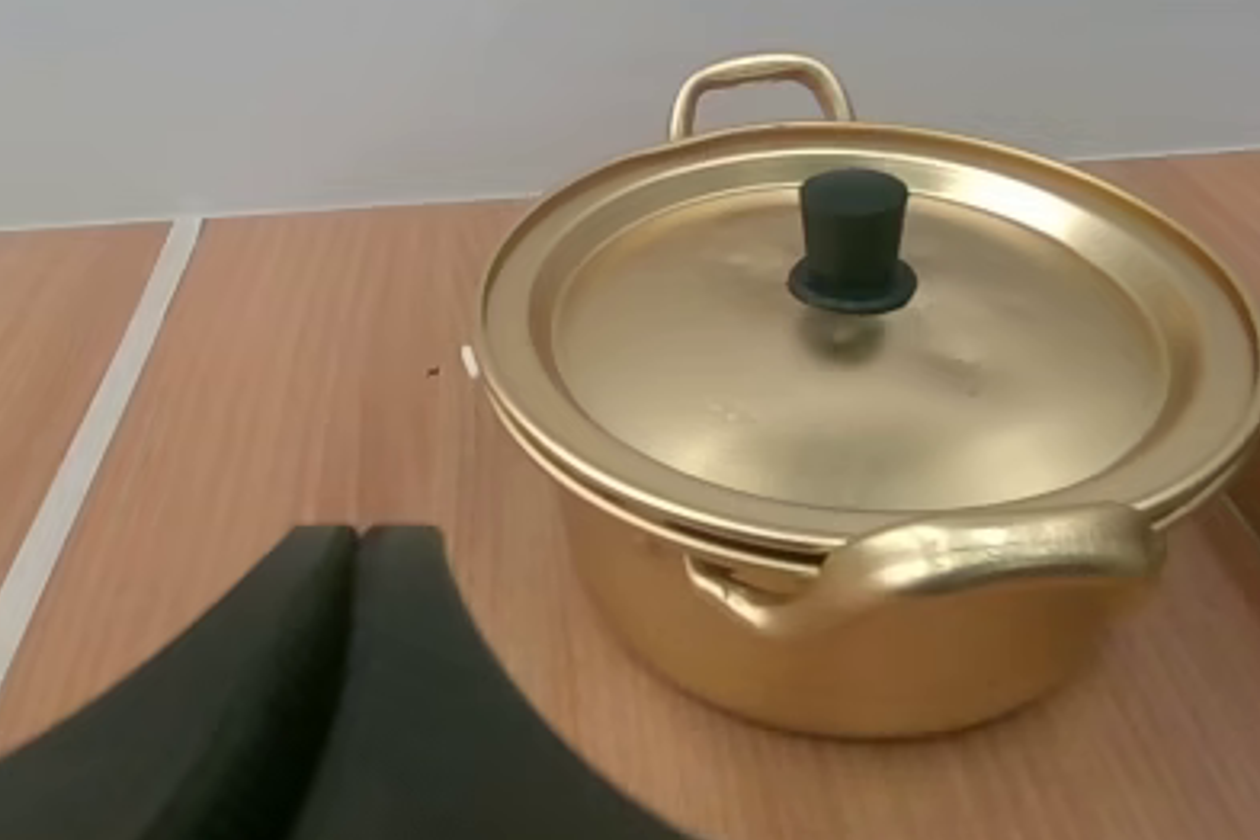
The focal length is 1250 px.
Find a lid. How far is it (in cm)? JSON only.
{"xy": [783, 335], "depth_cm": 26.9}
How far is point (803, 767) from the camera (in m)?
0.261
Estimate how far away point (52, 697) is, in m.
0.295
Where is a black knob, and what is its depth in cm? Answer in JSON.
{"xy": [854, 206], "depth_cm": 26.5}
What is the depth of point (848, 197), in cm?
26.9
